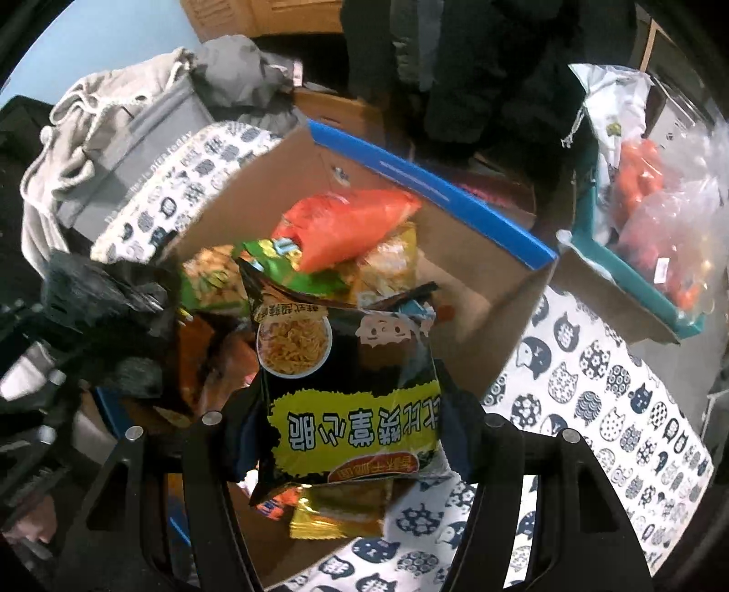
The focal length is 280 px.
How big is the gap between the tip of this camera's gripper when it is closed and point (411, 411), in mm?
47

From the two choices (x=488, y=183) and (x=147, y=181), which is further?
(x=488, y=183)

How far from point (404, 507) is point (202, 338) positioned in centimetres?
20.9

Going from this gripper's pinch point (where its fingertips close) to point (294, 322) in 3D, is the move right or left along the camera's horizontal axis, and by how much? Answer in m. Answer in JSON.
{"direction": "left", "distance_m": 0.019}

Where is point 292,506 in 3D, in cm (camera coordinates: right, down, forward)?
(-3.7, 12.9, 13.3)

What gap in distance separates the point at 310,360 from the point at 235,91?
28.72 inches

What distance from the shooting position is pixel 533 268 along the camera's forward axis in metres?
0.160

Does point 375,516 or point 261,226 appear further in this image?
point 261,226

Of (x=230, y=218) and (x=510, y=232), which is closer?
(x=510, y=232)

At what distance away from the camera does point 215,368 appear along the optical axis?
173 millimetres

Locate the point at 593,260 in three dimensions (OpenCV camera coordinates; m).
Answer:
(0.343, -0.049, 0.290)

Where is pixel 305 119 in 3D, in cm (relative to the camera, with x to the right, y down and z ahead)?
(-14.5, -54.1, 74.2)

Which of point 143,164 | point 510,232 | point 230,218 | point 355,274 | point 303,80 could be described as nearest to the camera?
point 510,232

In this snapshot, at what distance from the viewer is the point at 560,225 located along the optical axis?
36.1 centimetres

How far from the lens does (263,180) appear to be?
22.1 cm

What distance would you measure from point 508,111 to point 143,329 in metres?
0.555

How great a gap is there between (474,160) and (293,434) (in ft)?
2.485

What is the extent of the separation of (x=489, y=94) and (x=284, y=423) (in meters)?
0.463

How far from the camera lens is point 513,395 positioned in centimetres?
20.4

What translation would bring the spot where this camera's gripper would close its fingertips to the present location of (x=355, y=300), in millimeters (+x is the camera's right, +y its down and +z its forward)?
(1, -33, 46)

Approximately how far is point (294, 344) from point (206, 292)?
0.369 feet

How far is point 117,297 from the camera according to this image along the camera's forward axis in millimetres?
93

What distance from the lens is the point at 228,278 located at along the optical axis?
0.567ft

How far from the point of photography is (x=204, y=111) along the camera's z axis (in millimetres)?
388

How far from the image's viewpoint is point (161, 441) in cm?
6.3

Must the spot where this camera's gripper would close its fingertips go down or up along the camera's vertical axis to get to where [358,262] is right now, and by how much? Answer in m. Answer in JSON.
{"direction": "up", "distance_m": 0.059}

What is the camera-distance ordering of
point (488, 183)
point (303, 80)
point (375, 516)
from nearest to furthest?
point (375, 516)
point (488, 183)
point (303, 80)
